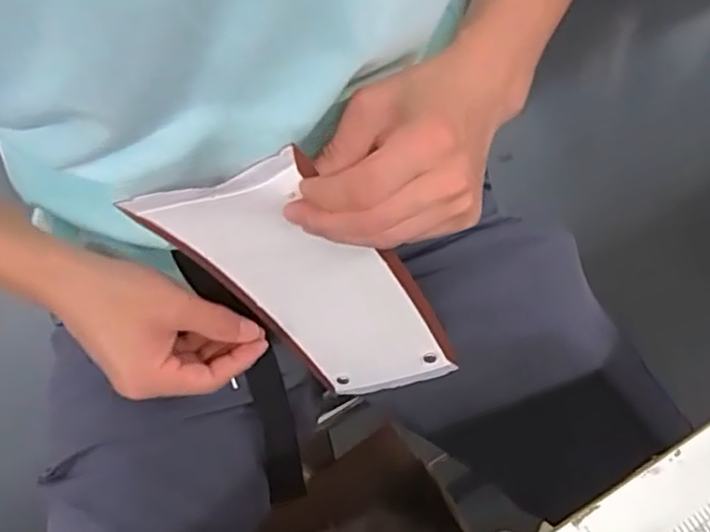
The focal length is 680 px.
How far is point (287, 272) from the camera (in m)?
0.433
